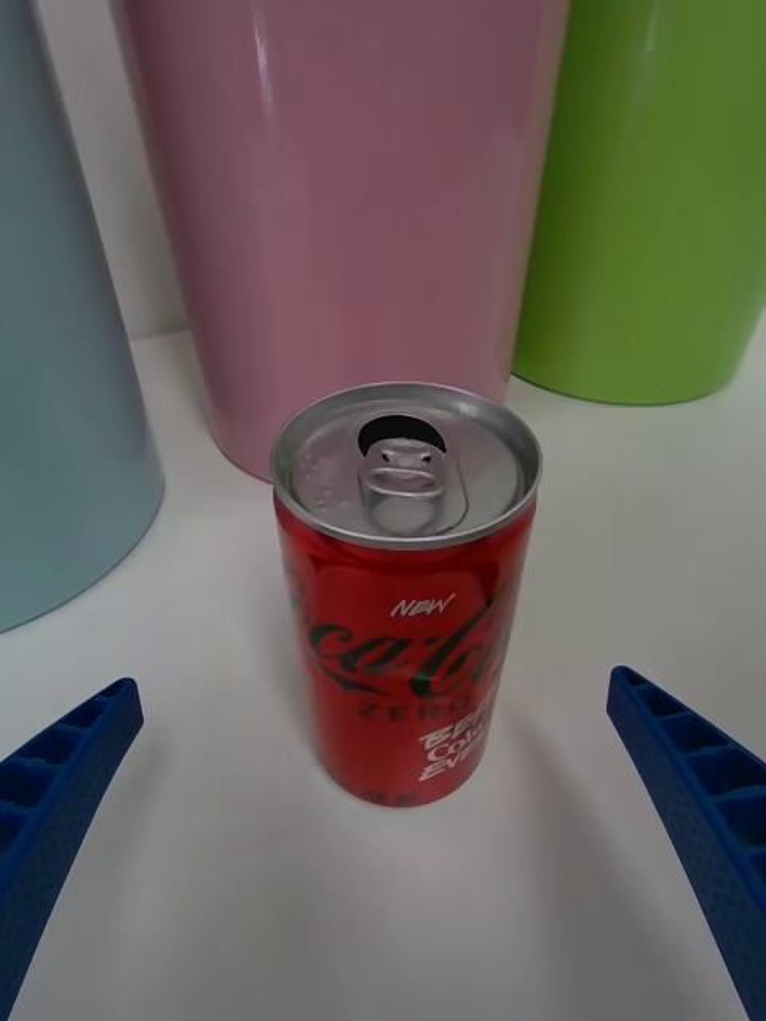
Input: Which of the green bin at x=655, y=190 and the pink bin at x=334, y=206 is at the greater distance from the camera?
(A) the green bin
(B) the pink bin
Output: A
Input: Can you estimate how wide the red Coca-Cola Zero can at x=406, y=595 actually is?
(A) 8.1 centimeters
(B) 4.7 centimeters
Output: B
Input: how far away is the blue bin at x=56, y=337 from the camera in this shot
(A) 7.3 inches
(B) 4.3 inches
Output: A
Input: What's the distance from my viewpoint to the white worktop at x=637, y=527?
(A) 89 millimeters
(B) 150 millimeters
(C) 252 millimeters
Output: C
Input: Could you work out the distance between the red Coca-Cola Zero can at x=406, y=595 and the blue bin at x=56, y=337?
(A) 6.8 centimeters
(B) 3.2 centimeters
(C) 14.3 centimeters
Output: C
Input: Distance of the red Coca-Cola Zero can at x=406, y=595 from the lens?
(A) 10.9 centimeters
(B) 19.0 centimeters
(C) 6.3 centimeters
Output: A
